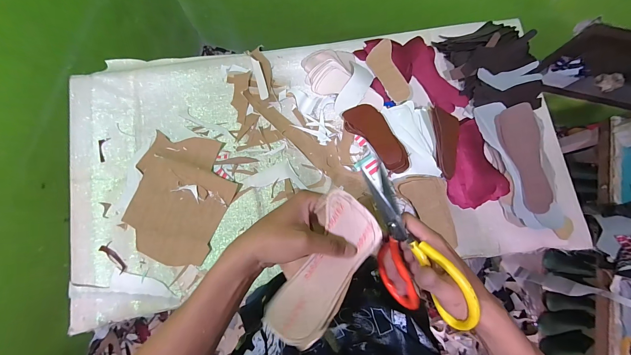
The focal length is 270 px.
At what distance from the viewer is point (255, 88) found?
0.706 m

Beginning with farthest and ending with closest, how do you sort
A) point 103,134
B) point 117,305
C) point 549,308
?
point 549,308 > point 103,134 > point 117,305

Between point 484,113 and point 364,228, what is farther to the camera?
point 484,113

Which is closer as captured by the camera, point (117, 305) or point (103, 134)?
point (117, 305)

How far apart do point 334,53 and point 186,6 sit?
100.8 cm

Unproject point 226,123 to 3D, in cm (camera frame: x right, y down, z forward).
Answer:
(-22.6, -13.8, 69.5)

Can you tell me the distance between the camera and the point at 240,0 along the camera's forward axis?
46.46 inches

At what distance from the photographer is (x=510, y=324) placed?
29.5 cm

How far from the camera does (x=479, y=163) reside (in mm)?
663

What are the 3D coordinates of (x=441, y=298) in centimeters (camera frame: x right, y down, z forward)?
(12.5, 12.0, 27.1)

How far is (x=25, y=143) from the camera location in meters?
0.777

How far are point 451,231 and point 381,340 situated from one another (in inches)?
14.70

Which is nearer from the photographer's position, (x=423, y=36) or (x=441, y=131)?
(x=441, y=131)

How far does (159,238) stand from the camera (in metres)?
0.639

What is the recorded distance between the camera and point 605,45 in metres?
1.224

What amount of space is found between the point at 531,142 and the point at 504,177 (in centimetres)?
10.4

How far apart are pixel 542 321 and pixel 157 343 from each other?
1414 millimetres

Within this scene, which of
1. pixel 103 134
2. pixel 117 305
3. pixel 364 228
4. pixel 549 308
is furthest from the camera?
pixel 549 308

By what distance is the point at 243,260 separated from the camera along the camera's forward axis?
0.286 m

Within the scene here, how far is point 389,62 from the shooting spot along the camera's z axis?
703mm

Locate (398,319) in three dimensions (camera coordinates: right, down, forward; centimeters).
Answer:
(10.6, 18.2, 34.9)

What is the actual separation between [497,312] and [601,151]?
3.110ft

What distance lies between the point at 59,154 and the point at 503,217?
128.5 cm
